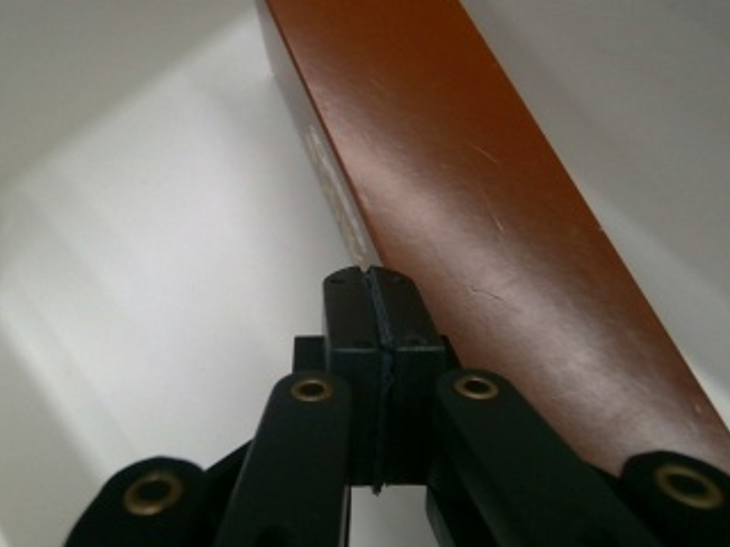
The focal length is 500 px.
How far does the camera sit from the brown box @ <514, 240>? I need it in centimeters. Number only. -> 11.8
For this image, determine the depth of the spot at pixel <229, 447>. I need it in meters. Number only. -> 0.150
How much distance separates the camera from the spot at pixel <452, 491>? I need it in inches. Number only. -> 2.8
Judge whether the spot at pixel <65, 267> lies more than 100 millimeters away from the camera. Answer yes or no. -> Yes.
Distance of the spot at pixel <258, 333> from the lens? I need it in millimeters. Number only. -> 162
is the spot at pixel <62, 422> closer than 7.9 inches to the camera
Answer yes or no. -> Yes.
